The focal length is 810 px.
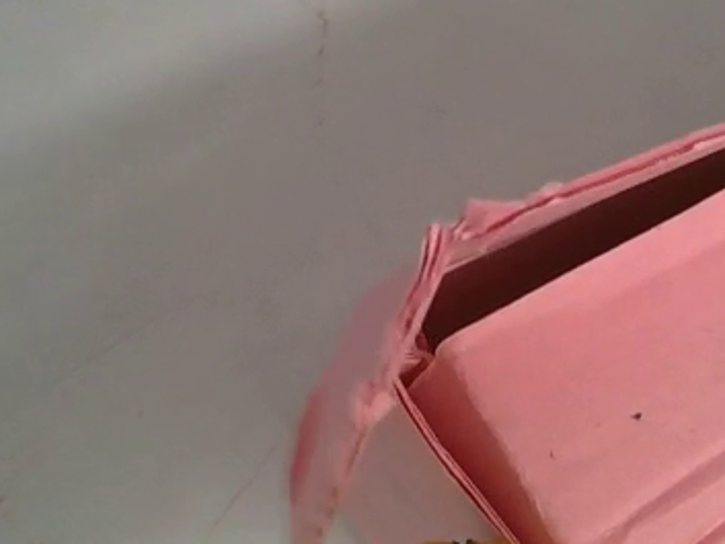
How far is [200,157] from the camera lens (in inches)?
8.29

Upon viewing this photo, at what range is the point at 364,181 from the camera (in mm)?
214

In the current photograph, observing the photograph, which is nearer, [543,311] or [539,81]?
[543,311]

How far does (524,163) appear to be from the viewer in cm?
22.3

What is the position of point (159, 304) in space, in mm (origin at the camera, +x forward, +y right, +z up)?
(198, -48, -8)

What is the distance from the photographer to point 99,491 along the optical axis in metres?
0.184

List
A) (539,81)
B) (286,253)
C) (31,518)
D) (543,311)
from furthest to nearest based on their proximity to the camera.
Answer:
(539,81)
(286,253)
(31,518)
(543,311)

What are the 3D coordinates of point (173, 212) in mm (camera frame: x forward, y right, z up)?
(205, -46, 15)

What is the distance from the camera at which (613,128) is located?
230 mm

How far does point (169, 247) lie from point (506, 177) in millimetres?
90

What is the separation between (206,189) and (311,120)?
1.32 inches

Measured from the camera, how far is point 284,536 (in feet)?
0.609

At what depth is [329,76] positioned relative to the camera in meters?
0.222

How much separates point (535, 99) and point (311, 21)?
0.218 feet

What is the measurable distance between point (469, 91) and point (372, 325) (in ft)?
0.243

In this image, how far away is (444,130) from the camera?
0.729 feet

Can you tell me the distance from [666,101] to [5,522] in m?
0.205

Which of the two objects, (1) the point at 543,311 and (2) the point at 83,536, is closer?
(1) the point at 543,311

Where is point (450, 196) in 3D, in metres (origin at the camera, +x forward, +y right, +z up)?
(0.217, 0.024, 0.020)

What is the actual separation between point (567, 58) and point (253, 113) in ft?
0.306

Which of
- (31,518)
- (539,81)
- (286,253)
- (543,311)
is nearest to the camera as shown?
(543,311)

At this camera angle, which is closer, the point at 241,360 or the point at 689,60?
the point at 241,360

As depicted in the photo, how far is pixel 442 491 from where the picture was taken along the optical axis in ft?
0.631
